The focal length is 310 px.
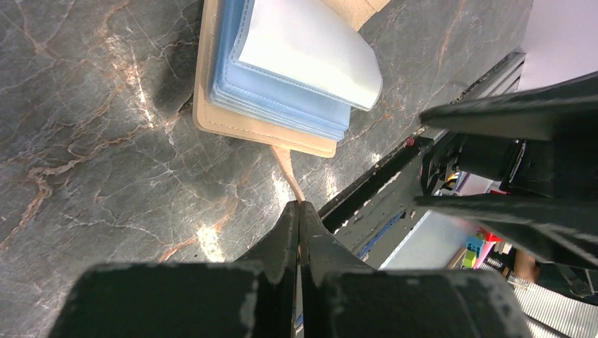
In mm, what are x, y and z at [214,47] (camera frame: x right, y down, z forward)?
(-35, -48, 119)

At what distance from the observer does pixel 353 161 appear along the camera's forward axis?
0.823 feet

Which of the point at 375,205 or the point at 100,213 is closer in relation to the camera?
the point at 100,213

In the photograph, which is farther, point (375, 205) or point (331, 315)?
point (375, 205)

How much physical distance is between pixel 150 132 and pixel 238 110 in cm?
3.8

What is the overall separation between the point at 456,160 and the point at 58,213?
421 millimetres

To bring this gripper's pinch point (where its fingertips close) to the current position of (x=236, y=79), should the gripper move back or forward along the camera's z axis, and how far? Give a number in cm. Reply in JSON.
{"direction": "back", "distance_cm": 3.1}

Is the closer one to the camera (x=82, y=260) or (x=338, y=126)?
(x=82, y=260)

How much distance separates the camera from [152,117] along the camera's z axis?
126 millimetres

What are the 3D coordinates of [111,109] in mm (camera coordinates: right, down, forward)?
(-73, -23, 115)

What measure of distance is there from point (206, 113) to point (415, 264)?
0.439 meters

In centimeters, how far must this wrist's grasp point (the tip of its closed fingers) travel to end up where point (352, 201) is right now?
14.1

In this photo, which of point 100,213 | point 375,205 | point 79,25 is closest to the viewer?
point 79,25

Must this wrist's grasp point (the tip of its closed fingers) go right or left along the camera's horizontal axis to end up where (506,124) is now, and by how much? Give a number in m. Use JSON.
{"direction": "right", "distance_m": 0.087}

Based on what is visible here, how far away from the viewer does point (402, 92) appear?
0.272 meters

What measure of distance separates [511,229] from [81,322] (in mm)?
154

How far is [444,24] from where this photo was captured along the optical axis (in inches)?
11.42

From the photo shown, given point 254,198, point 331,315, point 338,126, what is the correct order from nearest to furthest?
point 331,315 < point 338,126 < point 254,198

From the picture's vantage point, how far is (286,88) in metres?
0.135

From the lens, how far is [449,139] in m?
0.381

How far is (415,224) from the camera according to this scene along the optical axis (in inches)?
15.88

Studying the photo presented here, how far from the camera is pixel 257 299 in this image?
0.034 m

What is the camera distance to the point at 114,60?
111 millimetres

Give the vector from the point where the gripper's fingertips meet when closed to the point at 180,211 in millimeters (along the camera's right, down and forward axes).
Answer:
(-59, 2, 1)

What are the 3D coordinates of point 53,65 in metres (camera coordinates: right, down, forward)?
(-0.082, -0.034, 0.099)

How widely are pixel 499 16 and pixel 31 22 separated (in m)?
0.481
